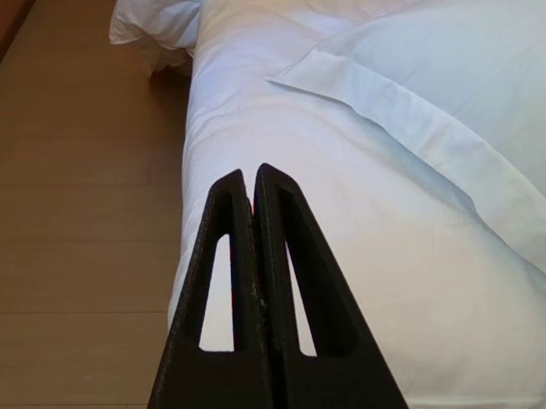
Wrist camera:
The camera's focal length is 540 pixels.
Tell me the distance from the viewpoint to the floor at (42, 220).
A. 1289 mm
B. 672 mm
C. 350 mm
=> A.
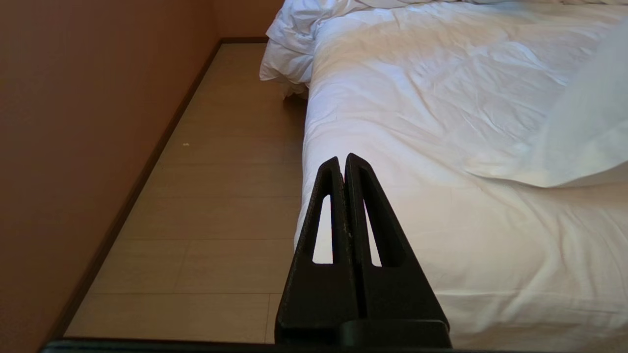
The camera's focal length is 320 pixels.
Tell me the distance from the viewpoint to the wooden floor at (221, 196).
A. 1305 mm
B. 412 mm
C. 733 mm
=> A.
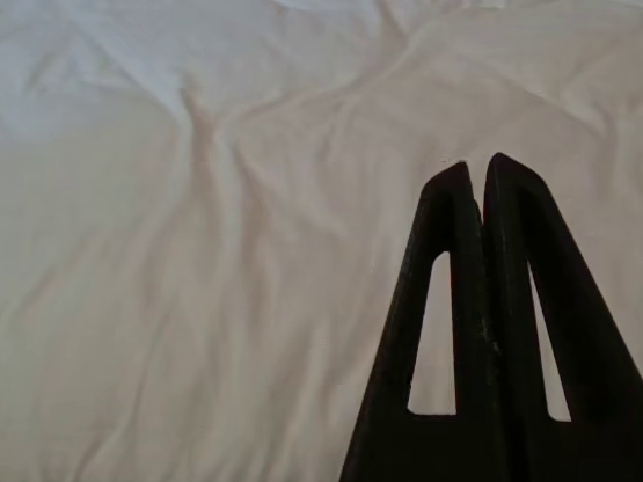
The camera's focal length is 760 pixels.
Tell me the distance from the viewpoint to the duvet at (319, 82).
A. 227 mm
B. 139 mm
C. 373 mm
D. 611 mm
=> D.
